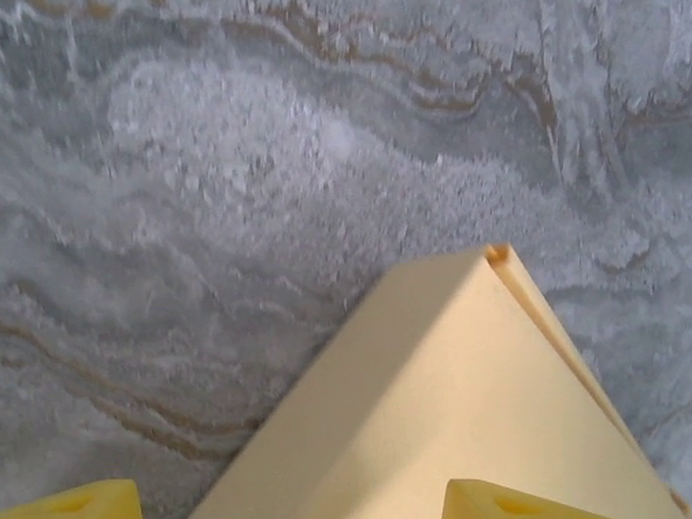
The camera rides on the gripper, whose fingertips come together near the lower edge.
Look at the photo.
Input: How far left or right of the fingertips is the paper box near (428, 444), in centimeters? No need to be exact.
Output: right by 3
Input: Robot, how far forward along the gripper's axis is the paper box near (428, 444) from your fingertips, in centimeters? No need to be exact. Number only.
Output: 2
